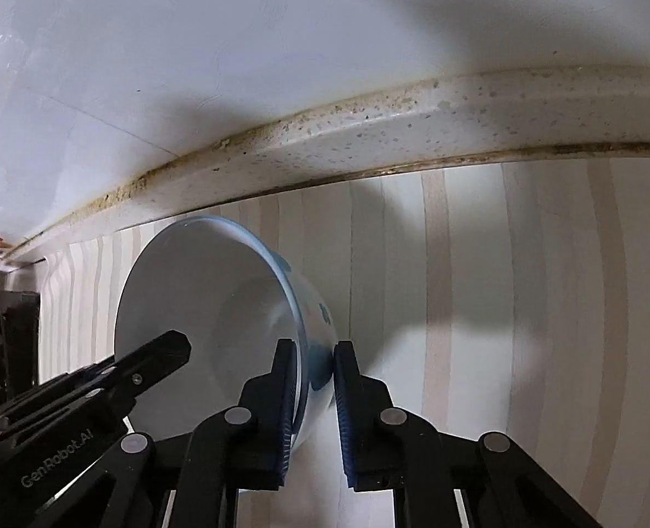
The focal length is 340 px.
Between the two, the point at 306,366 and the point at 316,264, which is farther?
the point at 316,264

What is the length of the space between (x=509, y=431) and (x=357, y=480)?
100mm

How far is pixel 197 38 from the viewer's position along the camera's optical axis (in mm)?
96

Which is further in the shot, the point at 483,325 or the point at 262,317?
the point at 262,317

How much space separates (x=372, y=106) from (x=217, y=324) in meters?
0.142

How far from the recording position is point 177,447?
0.068 m

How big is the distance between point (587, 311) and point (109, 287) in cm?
36.7

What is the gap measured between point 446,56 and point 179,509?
156 millimetres

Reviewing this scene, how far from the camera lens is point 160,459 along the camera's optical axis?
63 millimetres

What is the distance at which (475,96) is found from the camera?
116mm

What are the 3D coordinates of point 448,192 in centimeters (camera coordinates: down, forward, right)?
(-3.5, 15.4, 6.0)

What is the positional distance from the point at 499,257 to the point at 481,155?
0.052 meters

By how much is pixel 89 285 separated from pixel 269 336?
25.6 centimetres

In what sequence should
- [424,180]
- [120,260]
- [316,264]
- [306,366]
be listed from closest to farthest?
[306,366]
[424,180]
[316,264]
[120,260]

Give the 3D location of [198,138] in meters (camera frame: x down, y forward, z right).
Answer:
(-0.070, 0.170, -0.070)

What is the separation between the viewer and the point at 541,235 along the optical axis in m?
0.130

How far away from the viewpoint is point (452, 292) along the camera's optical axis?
14.6 cm

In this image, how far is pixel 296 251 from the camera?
0.615ft

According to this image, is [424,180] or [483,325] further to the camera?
[424,180]

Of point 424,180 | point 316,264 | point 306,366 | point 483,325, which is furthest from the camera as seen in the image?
point 316,264

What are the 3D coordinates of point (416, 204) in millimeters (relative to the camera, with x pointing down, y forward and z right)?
(-29, 160, 45)

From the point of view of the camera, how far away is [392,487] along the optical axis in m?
0.064

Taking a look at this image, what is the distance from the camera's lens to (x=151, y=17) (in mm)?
81
